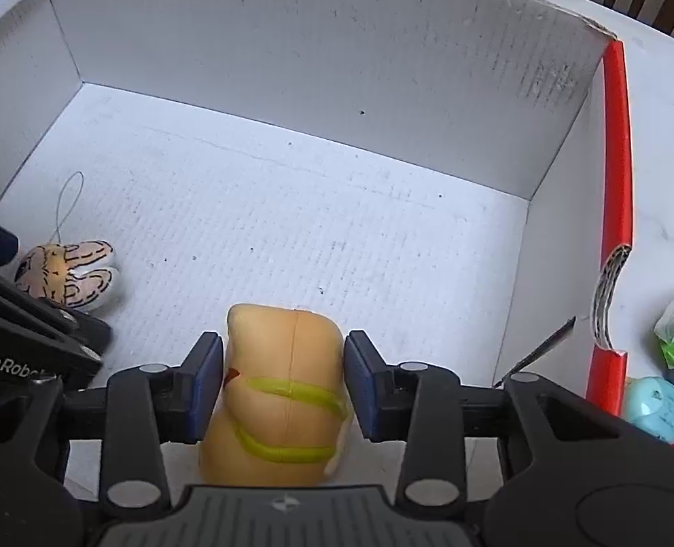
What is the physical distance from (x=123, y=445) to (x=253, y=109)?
0.709 feet

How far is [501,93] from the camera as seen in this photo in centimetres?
19.4

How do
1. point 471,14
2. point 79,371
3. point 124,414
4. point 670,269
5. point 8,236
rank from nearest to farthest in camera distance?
point 124,414 < point 79,371 < point 471,14 < point 8,236 < point 670,269

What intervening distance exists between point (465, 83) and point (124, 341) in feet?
0.594

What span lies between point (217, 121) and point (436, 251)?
13.4 cm

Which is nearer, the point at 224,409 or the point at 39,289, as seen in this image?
the point at 224,409

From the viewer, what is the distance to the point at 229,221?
0.233 metres

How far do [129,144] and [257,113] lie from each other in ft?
0.235

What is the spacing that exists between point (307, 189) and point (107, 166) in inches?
4.23

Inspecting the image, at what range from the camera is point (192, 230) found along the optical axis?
0.230m

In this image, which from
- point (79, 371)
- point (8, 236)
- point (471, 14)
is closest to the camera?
point (79, 371)

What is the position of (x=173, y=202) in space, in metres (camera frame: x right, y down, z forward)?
(-0.079, -0.034, 0.236)

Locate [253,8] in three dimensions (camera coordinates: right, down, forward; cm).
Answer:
(-3.5, -11.4, 19.6)

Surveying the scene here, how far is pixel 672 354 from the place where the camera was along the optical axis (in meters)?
0.196

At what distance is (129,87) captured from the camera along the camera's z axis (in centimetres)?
26.4

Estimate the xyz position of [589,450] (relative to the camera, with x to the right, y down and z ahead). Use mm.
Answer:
(38, 27, 66)

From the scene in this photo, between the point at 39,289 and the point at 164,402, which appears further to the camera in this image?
the point at 39,289

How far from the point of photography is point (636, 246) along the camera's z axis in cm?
23.9

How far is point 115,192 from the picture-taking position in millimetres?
238

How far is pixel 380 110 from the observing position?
227mm

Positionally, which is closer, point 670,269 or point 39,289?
point 39,289

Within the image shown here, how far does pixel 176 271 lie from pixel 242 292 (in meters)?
0.033

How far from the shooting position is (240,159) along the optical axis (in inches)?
9.80
